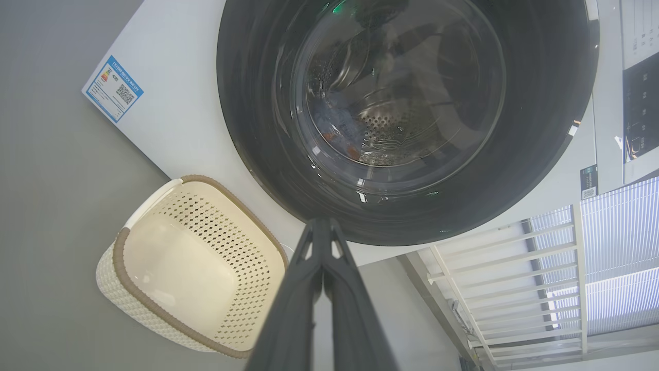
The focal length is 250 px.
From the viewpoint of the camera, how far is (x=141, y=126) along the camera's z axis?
436mm

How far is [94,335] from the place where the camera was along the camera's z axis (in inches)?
12.84

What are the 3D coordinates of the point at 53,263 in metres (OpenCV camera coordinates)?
(-0.377, 0.115, 0.321)

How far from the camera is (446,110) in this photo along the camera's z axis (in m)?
0.359

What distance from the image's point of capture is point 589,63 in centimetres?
25.0

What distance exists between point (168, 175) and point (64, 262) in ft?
0.694

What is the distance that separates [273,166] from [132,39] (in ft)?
0.899

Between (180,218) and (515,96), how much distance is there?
0.571m

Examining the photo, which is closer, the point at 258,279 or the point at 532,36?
the point at 532,36

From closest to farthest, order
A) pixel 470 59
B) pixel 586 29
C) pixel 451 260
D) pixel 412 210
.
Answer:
1. pixel 586 29
2. pixel 470 59
3. pixel 412 210
4. pixel 451 260

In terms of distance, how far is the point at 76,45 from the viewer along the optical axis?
0.456 m

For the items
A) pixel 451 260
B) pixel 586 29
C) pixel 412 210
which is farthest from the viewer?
pixel 451 260

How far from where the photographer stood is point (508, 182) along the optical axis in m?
0.353

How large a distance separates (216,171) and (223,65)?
20.7 cm

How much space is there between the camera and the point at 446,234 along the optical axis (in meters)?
0.412

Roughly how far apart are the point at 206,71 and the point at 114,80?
0.176 metres

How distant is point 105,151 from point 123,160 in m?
0.032

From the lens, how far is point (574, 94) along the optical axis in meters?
0.268

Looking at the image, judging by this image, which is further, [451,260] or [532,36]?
[451,260]

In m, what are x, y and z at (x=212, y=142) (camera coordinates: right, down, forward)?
(-0.199, -0.063, 0.428)

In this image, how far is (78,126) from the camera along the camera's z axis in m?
0.412

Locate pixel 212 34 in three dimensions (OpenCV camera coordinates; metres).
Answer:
(-0.155, -0.193, 0.328)

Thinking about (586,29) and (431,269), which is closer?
(586,29)
